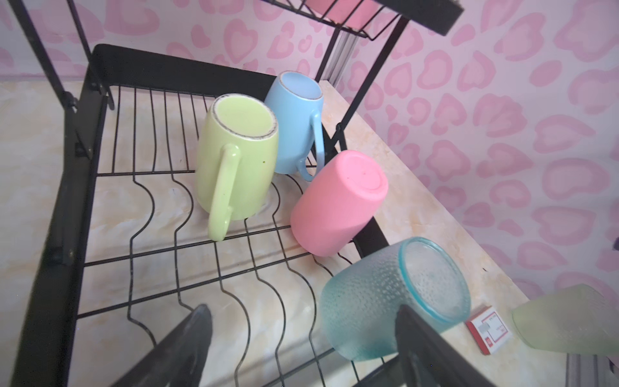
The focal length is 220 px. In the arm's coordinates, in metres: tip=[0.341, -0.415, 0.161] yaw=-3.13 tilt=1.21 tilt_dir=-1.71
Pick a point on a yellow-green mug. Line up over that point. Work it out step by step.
Yellow-green mug: pixel (237, 143)
Going straight down, the gripper lands at: (247, 353)
Error right in the image ≈ -0.048 m
Error up in the image ≈ 0.119 m
Image right, in the arm's axes = (cos(yaw), sin(yaw)) = (cos(-3.13), sin(-3.13)) = (-1.000, -0.012)
Image up, in the arm's axes = (-sin(yaw), cos(yaw)) = (0.012, -1.000)
Move = error right * image right + error up * image up = -0.048 * (-1.000, -0.012) + 0.119 * (0.012, -1.000) = (0.049, -0.118) m
Target = tip + move = (0.341, -0.415) + (0.049, -0.118) = (0.390, -0.533) m
Length of the move = sqrt(0.049^2 + (-0.118)^2) = 0.128 m
Lined up before the move (within 0.02 m)? 0.128 >= 0.02, so no
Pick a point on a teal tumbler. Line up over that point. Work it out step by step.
Teal tumbler: pixel (411, 274)
Going straight down, the gripper lands at: (247, 353)
Error right in the image ≈ 0.085 m
Error up in the image ≈ 0.032 m
Image right, in the arm's axes = (cos(yaw), sin(yaw)) = (cos(-3.13), sin(-3.13)) = (-1.000, -0.012)
Image up, in the arm's axes = (-sin(yaw), cos(yaw)) = (0.012, -1.000)
Move = error right * image right + error up * image up = 0.085 * (-1.000, -0.012) + 0.032 * (0.012, -1.000) = (-0.085, -0.033) m
Target = tip + move = (0.341, -0.415) + (-0.085, -0.033) = (0.256, -0.448) m
Length of the move = sqrt((-0.085)^2 + (-0.033)^2) = 0.091 m
Lined up before the move (within 0.02 m)? 0.091 >= 0.02, so no
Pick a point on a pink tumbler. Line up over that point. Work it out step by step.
Pink tumbler: pixel (336, 207)
Going straight down, the gripper lands at: (247, 353)
Error right in the image ≈ 0.052 m
Error up in the image ≈ 0.101 m
Image right, in the arm's axes = (cos(yaw), sin(yaw)) = (cos(-3.13), sin(-3.13)) = (-1.000, -0.012)
Image up, in the arm's axes = (-sin(yaw), cos(yaw)) = (0.012, -1.000)
Move = error right * image right + error up * image up = 0.052 * (-1.000, -0.012) + 0.101 * (0.012, -1.000) = (-0.051, -0.102) m
Target = tip + move = (0.341, -0.415) + (-0.051, -0.102) = (0.290, -0.517) m
Length of the move = sqrt((-0.051)^2 + (-0.102)^2) = 0.114 m
Lined up before the move (within 0.02 m)? 0.114 >= 0.02, so no
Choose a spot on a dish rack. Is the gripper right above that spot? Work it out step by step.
Dish rack: pixel (114, 182)
Going straight down, the gripper lands at: (247, 353)
Error right in the image ≈ -0.160 m
Error up in the image ≈ 0.132 m
Image right, in the arm's axes = (cos(yaw), sin(yaw)) = (cos(-3.13), sin(-3.13)) = (-1.000, -0.012)
Image up, in the arm's axes = (-sin(yaw), cos(yaw)) = (0.012, -1.000)
Move = error right * image right + error up * image up = -0.160 * (-1.000, -0.012) + 0.132 * (0.012, -1.000) = (0.162, -0.130) m
Target = tip + move = (0.341, -0.415) + (0.162, -0.130) = (0.503, -0.545) m
Length of the move = sqrt(0.162^2 + (-0.130)^2) = 0.208 m
Lined up (within 0.02 m)? 0.208 >= 0.02, so no
